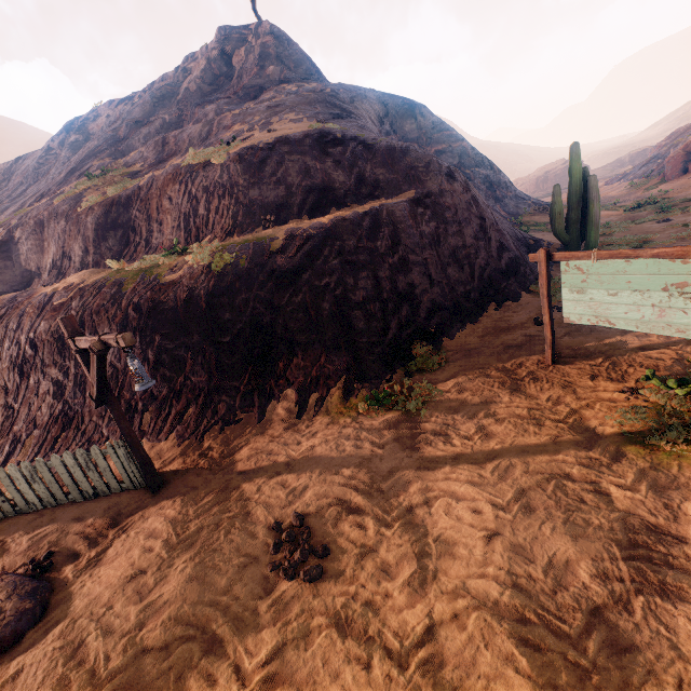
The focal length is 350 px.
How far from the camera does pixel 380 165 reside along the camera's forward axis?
12266 mm

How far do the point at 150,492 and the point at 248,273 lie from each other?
5.06 meters

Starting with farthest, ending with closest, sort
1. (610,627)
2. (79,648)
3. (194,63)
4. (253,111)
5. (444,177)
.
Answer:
(194,63) → (253,111) → (444,177) → (79,648) → (610,627)

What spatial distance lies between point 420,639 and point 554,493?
2286mm

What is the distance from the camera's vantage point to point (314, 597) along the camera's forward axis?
11.8 feet

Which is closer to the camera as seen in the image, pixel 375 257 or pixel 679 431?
pixel 679 431

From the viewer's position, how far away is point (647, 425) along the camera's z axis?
186 inches

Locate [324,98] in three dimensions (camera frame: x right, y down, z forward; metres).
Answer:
(-1.23, -14.44, 20.22)

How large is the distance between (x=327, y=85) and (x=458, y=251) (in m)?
19.6

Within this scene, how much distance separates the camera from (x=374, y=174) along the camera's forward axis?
1215cm

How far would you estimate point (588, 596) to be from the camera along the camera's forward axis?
120 inches

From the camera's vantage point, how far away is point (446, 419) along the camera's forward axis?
19.7 ft

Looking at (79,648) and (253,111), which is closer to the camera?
(79,648)

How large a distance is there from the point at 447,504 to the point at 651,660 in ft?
6.73

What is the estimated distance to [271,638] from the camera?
3316 millimetres

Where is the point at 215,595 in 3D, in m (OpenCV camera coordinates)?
(-1.42, 2.72, 3.76)

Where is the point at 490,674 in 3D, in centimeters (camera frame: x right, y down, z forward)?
(114, 257, 270)

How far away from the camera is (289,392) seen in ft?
23.6

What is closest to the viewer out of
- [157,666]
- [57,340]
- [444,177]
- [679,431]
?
[157,666]

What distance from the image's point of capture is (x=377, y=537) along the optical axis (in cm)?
410

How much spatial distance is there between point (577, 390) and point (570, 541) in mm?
3119

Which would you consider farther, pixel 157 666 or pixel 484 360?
pixel 484 360

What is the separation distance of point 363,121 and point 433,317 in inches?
582
